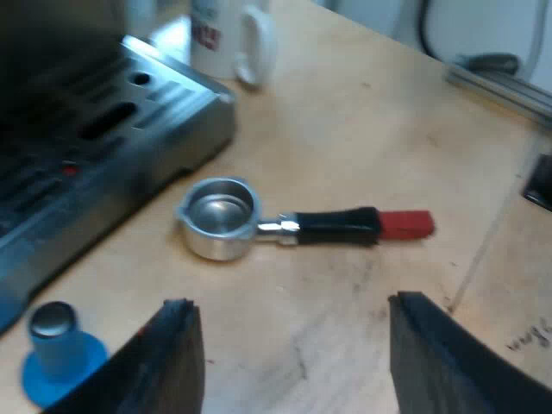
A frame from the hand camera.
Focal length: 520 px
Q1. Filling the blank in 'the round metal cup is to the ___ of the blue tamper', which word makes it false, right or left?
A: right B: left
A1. B

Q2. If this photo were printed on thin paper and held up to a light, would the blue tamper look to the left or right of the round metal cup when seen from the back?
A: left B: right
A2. B

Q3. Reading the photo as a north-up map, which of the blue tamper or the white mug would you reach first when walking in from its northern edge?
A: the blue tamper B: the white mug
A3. B

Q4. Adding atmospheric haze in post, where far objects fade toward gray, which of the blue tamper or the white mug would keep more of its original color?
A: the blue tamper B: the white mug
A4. A

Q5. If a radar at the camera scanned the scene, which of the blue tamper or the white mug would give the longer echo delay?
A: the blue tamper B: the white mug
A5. B

